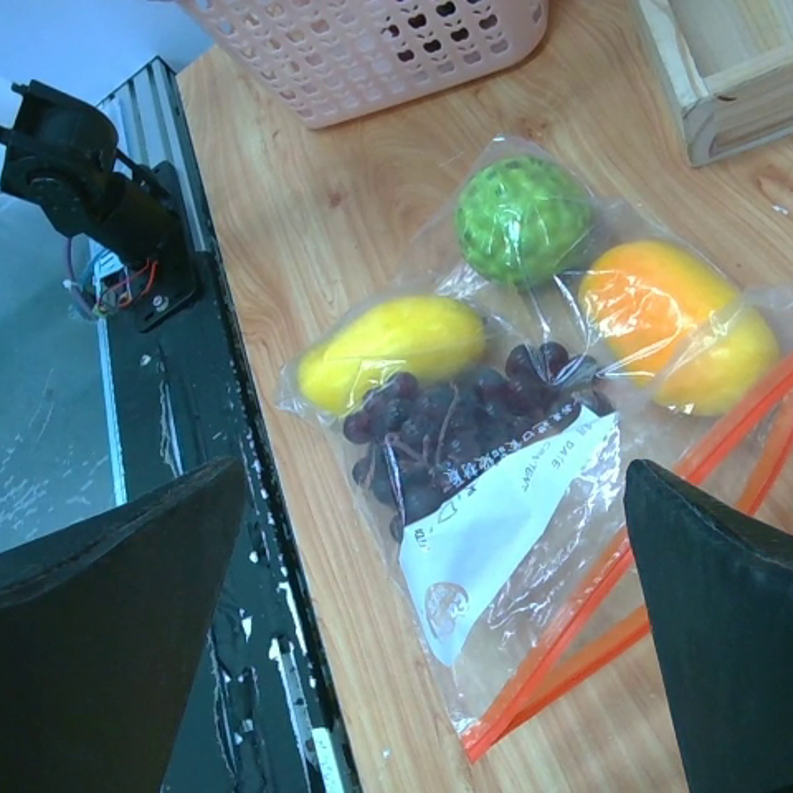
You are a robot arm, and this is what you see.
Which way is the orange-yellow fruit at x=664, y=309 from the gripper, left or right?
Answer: right
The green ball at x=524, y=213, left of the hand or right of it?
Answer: right
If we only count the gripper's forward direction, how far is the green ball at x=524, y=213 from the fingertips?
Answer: 21.7 cm
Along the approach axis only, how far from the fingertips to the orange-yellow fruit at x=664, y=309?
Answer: 14.3 cm
